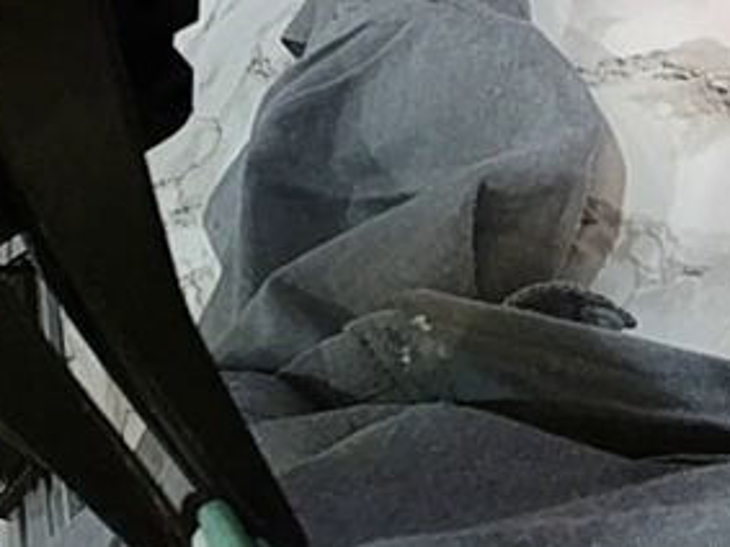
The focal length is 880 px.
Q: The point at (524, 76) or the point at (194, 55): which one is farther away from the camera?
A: point at (194, 55)
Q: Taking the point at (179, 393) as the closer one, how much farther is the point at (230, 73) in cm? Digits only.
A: 36.5
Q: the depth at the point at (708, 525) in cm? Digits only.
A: 8.2
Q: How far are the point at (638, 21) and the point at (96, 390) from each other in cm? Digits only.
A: 29.4
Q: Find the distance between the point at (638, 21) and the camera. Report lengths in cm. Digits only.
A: 27.2
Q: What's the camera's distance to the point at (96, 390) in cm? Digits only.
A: 41.0
